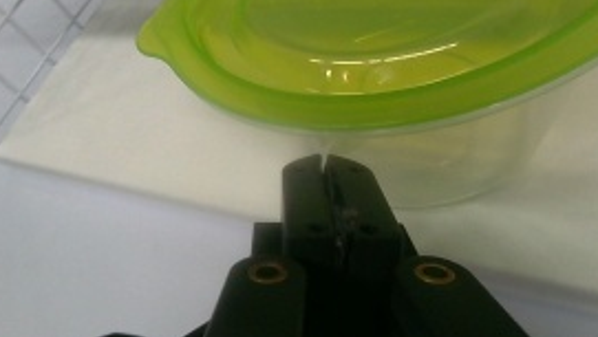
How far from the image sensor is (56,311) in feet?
0.57

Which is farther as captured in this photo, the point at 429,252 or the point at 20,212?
the point at 20,212

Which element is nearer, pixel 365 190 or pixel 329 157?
pixel 365 190

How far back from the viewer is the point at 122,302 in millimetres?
166

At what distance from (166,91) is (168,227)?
0.194 ft

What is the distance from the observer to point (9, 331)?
0.571 ft

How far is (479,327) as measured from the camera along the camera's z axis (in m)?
0.07

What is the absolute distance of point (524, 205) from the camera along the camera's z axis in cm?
12.9

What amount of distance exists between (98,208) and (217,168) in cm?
6.3

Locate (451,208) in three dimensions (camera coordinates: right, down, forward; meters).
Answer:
(0.042, 0.011, 0.136)

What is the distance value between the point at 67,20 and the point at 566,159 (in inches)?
10.98

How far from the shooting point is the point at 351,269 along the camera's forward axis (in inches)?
3.21

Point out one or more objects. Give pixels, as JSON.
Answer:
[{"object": "green-lidded container", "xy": [424, 34]}]

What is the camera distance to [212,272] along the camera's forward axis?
16.2 cm

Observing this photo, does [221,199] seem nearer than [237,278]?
No

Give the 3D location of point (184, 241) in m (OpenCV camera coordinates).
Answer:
(-0.042, 0.027, 0.173)

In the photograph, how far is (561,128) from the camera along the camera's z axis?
5.41 inches

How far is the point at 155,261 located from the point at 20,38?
0.692 feet
